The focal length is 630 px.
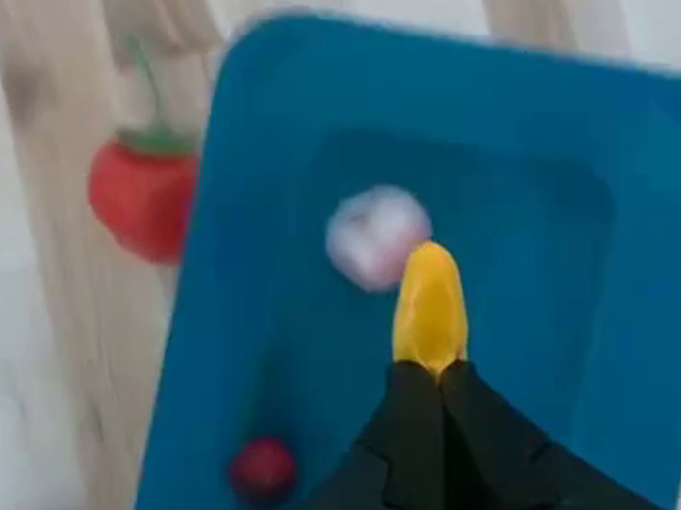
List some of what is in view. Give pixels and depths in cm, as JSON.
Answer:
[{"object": "tupperware", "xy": [600, 275], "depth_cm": 20.4}, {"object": "red berry", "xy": [262, 468], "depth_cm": 20.9}]

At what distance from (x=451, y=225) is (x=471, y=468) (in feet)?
0.47

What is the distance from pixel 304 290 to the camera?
0.715 feet

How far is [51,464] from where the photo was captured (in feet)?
0.75

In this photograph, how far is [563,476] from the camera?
6.4cm

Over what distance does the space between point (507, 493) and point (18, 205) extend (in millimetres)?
223

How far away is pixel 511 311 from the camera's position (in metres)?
0.21

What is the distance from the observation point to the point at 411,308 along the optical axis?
109 millimetres

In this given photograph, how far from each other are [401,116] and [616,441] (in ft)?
0.42

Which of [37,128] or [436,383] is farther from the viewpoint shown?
[37,128]

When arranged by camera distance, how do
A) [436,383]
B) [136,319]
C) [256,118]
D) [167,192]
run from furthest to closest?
[136,319] → [167,192] → [256,118] → [436,383]

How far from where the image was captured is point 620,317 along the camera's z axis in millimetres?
202

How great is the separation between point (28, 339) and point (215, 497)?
3.56 inches

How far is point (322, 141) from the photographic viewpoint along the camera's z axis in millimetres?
216

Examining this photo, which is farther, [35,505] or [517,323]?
[35,505]

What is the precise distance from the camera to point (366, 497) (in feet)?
0.20

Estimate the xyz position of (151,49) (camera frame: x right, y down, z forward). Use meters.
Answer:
(-0.067, -0.073, 0.230)

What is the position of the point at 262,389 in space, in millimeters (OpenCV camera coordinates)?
(-27, 47, 218)
